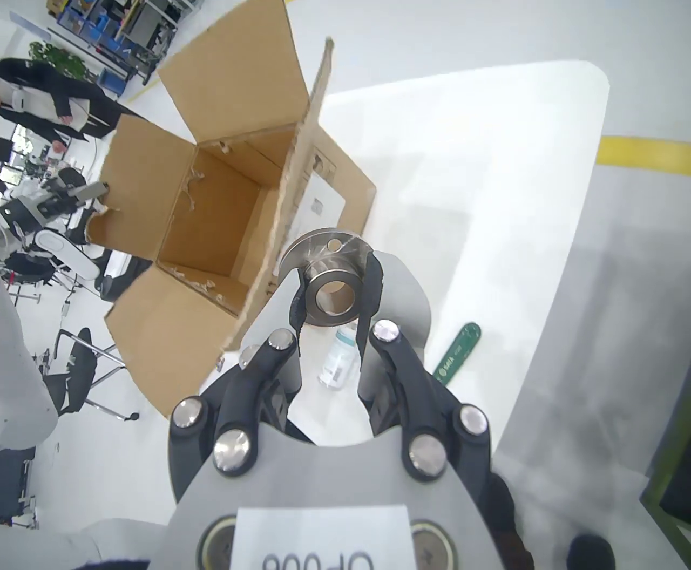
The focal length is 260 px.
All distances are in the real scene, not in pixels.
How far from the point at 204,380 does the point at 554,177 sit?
1.413 feet

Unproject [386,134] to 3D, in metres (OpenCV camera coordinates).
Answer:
(0.084, -0.228, 0.415)

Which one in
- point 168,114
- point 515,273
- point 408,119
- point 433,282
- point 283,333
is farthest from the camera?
point 168,114

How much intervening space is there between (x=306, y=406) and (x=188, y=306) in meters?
0.230

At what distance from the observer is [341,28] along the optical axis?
125.2 centimetres

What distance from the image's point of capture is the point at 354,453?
58 mm

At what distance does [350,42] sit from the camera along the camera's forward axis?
118.2 cm

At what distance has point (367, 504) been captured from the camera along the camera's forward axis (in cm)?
4.9

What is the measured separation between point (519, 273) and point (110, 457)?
322.4cm

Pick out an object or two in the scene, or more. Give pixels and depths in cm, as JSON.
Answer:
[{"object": "white-lettered green wrench", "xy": [458, 347], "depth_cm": 28.7}, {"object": "metal flange", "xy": [317, 252], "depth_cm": 12.7}]

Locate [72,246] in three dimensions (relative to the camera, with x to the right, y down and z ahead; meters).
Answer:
(-1.815, -0.195, 1.708)

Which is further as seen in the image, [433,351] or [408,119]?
[408,119]

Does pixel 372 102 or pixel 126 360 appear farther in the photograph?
pixel 372 102

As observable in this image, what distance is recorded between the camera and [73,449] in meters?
2.650

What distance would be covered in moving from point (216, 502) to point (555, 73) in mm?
477

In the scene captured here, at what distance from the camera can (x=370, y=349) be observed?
0.085 m

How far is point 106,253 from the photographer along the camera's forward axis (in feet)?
6.770

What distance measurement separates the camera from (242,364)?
0.081 m
